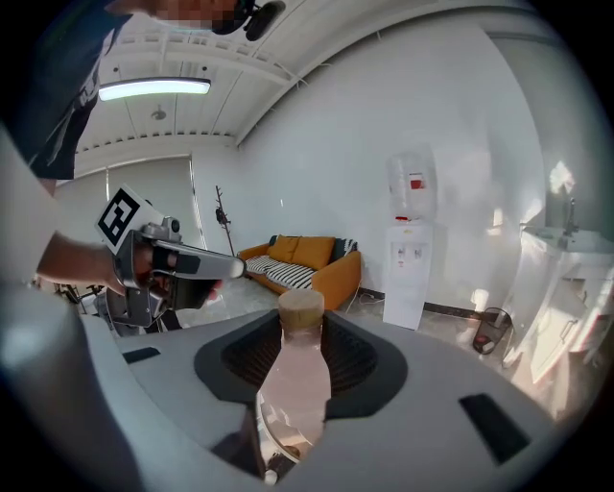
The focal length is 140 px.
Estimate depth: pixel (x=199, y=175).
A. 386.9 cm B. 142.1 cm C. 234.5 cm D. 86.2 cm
C. 234.5 cm
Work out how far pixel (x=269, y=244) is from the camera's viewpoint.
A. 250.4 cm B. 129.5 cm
A. 250.4 cm
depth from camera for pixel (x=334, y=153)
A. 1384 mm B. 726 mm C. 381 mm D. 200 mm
A. 1384 mm
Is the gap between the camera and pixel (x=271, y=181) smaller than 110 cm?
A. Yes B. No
B. No
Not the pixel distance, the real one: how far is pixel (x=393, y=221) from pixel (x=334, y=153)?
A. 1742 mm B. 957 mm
B. 957 mm
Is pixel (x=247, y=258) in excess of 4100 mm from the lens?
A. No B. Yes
A. No
